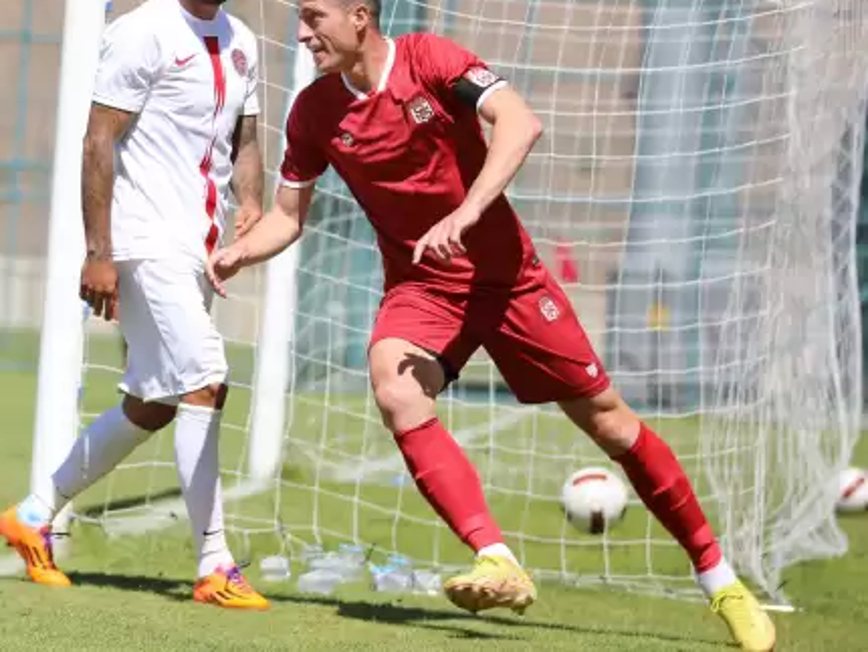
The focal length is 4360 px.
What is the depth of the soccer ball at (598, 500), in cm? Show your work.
Edges: (560, 500), (628, 500)
Actual size ≈ 24.7 cm
Size in the image = 628 - 560 = 68 px
Distance = focal length · actual size / size in the image = 4360 · 24.7 / 68 = 1583.7 cm
